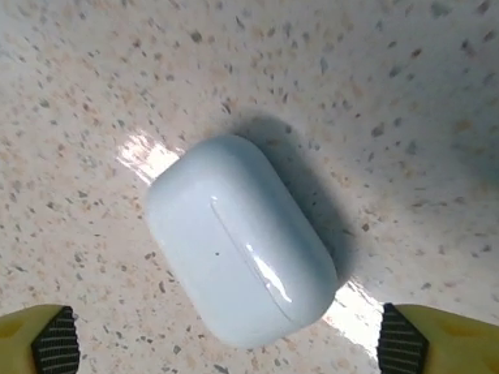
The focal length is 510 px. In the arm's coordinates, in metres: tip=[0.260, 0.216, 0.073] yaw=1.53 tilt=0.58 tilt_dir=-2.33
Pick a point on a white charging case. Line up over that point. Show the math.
White charging case: at (248, 258)
Where the gripper would land: (303, 257)
Error right in the picture ≈ -0.015 m
Error up in the picture ≈ -0.001 m
Picture right, in the arm's axes = (cos(yaw), sin(yaw)) = (cos(1.53), sin(1.53)) = (0.041, 0.999)
Picture up, in the arm's axes = (-sin(yaw), cos(yaw)) = (-0.999, 0.041)
Move = error right * picture right + error up * picture up = -0.015 * (0.041, 0.999) + (-0.001) * (-0.999, 0.041) = (0.000, -0.015) m
New position = tip + move = (0.260, 0.216) + (0.000, -0.015) = (0.260, 0.201) m
Length of the move = sqrt(0.000^2 + (-0.015)^2) = 0.015 m
Already lined up (within 0.02 m)? 0.015 < 0.02, so yes
